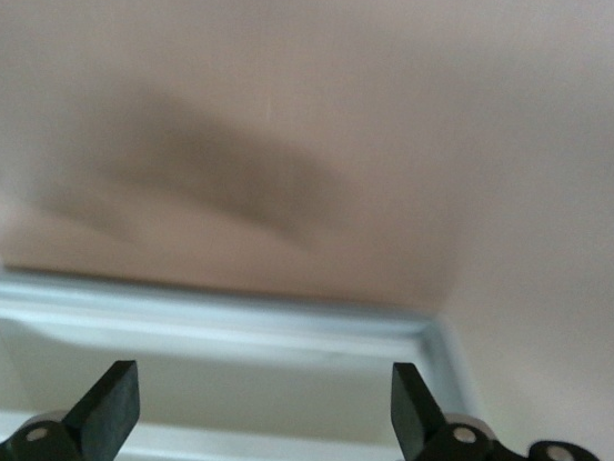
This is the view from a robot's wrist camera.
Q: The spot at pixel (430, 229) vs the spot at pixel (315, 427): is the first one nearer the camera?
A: yes
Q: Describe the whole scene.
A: Two black gripper fingers reach in from the bottom corners, in front of a whitish object with a pale blue-grey rim. Above and to the right is a plain, smooth surface in beige and pinkish tones, with a soft dark shadow on the upper left. The view is close and somewhat blurry.
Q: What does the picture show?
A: A close, blurry view of a pale, framed or rimmed object against a plain beige-pink surface, with two dark gripper fingers at the bottom.
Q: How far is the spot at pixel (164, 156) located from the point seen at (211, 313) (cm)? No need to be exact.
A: ~10 cm
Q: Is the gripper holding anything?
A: No, there is nothing held between its fingers.
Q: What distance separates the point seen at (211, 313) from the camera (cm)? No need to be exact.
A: ~25 cm
